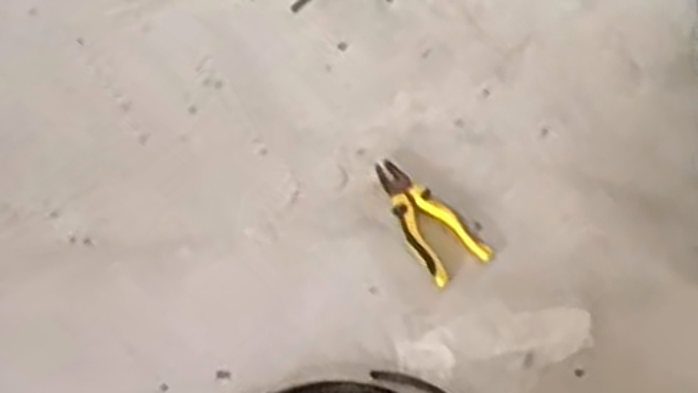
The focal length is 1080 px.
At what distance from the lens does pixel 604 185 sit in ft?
4.17

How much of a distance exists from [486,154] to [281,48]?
32.4 cm

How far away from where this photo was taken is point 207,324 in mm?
1197

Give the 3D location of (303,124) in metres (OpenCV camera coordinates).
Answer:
(-0.058, -0.092, 1.386)

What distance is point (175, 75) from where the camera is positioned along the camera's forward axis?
4.719 feet

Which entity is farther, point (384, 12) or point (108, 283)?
point (384, 12)

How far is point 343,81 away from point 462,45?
16.8cm

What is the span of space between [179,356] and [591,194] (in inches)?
20.05

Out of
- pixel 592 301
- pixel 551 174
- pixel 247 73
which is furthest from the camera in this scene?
pixel 247 73

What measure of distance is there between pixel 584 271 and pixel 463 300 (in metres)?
0.14

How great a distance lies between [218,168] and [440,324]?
1.181 feet

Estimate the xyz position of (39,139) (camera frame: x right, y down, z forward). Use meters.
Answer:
(-0.386, -0.070, 1.386)

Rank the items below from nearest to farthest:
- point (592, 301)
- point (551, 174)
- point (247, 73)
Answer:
point (592, 301) → point (551, 174) → point (247, 73)

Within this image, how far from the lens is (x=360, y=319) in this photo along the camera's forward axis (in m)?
1.19

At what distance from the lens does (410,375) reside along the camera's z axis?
3.737 ft

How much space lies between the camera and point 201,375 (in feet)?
3.84

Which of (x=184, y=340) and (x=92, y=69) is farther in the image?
(x=92, y=69)

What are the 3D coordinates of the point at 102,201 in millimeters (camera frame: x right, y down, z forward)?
(-291, 6, 1306)

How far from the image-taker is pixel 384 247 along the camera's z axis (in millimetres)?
1225

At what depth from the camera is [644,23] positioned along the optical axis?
1.39 metres

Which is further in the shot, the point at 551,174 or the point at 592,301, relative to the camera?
the point at 551,174

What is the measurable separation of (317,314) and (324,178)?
194 mm

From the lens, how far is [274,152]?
135.2 cm
